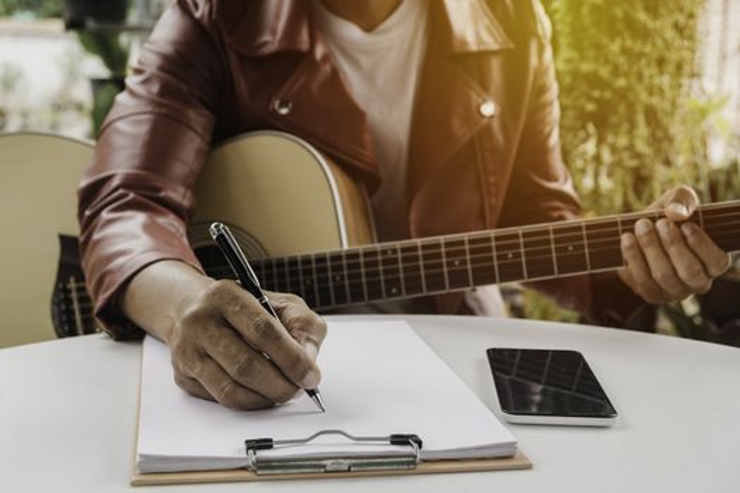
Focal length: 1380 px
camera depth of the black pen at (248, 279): 86.1cm.
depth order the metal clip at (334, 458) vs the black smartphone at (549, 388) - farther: The black smartphone.
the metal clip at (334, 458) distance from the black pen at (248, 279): 16.5cm.
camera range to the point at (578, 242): 113.9cm.
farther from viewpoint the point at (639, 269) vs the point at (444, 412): The point at (639, 269).
